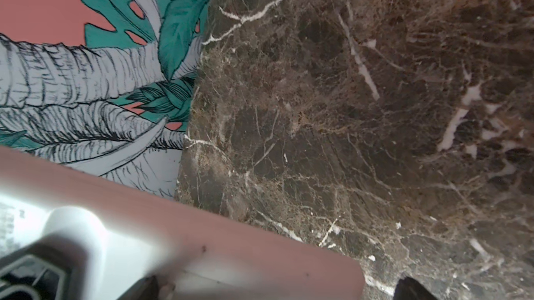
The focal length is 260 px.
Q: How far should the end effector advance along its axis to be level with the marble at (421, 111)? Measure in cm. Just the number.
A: 9.6
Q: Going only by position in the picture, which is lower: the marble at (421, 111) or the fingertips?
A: the fingertips
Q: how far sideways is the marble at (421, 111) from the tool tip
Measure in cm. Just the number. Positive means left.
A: -9.7
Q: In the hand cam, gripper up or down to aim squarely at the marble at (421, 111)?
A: up
